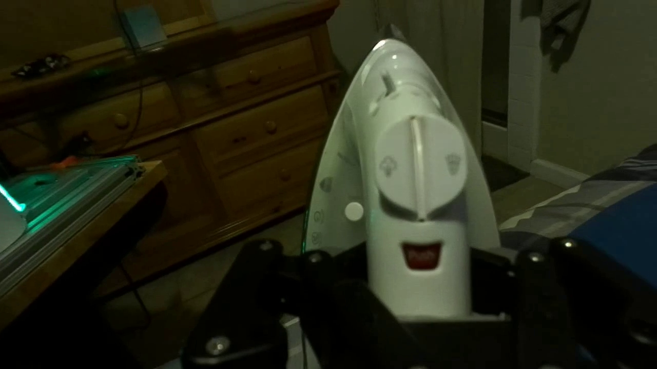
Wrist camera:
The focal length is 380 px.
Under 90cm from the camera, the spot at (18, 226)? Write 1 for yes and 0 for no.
1
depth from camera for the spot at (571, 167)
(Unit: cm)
I'd estimate 157cm.
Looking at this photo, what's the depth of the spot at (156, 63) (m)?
1.27m or so.
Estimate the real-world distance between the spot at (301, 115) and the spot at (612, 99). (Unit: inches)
~44in
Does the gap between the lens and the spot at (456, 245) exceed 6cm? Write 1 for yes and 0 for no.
1
